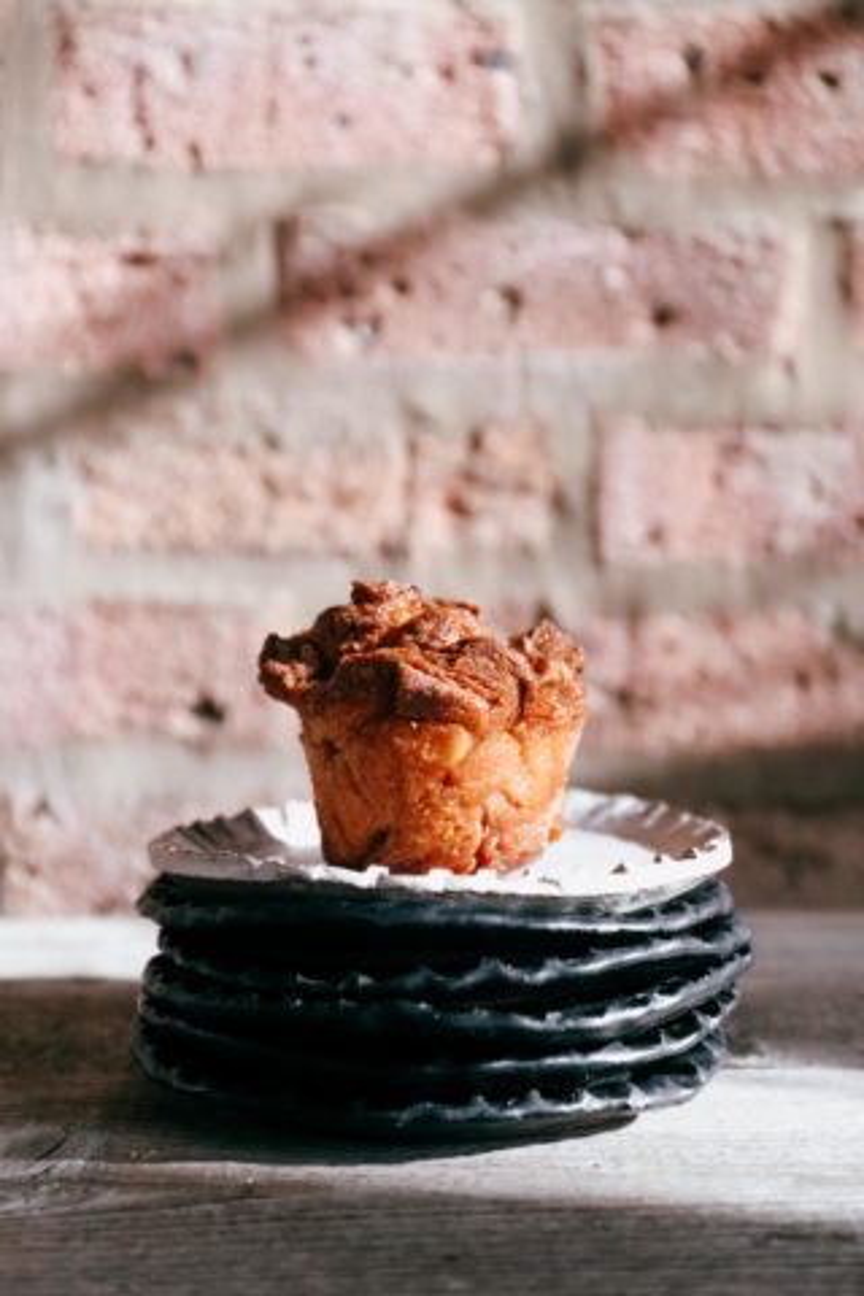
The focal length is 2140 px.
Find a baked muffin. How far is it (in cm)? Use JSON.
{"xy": [430, 730], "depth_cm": 59.6}
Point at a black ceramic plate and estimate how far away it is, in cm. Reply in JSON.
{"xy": [430, 1016], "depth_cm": 53.8}
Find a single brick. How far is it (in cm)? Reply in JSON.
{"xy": [533, 287], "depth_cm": 84.2}
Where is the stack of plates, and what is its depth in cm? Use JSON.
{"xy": [444, 978], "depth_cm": 54.2}
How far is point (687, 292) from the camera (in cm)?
84.4
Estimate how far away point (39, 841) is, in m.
0.839
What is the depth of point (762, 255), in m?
0.845
